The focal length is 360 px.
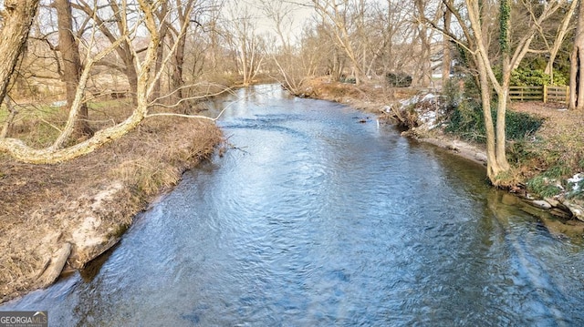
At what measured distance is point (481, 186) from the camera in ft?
35.0

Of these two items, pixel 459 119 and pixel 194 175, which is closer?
pixel 194 175

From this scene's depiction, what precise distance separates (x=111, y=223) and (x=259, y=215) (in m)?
3.48

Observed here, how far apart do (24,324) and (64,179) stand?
4.78m

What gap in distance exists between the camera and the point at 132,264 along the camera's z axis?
7.18 meters

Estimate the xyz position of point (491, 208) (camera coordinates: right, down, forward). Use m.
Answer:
(5.13, 1.15, 9.22)

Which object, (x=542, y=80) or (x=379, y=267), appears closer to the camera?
(x=379, y=267)

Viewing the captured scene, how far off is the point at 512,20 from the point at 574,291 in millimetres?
21095

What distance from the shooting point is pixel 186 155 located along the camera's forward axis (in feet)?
44.7

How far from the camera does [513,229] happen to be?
320 inches

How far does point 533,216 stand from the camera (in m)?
8.68

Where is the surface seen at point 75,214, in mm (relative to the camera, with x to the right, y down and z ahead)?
(-4766, 1124, 7879)

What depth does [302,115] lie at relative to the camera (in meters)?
24.9

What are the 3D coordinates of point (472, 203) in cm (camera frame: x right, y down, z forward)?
(479, 107, 952)

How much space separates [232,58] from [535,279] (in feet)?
171

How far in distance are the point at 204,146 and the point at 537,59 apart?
20687 mm

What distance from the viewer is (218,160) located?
48.0 feet

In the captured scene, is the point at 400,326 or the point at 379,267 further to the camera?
the point at 379,267

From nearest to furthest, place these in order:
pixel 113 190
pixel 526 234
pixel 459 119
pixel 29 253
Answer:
1. pixel 29 253
2. pixel 526 234
3. pixel 113 190
4. pixel 459 119

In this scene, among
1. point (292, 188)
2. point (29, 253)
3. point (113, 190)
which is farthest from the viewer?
point (292, 188)

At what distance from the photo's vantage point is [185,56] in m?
26.8

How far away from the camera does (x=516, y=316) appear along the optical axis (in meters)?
5.45

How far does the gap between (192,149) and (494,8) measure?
827 inches
